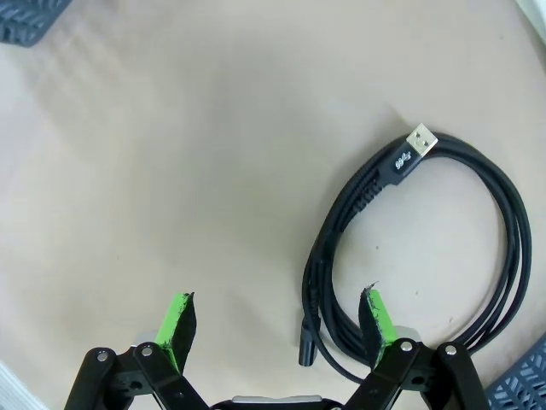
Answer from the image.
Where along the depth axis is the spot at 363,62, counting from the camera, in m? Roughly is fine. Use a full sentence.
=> In camera coordinates, the spot at 363,62 has a depth of 0.16m.
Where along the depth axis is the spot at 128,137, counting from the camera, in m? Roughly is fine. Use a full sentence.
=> In camera coordinates, the spot at 128,137 has a depth of 0.17m.
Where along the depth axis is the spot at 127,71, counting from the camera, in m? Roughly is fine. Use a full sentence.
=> In camera coordinates, the spot at 127,71 has a depth of 0.16m.
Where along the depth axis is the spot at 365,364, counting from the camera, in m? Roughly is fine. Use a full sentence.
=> In camera coordinates, the spot at 365,364 has a depth of 0.20m.
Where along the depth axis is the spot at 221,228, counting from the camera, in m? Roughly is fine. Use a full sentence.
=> In camera coordinates, the spot at 221,228 has a depth of 0.18m.
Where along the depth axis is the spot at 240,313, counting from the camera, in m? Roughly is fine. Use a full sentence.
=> In camera coordinates, the spot at 240,313 has a depth of 0.19m.
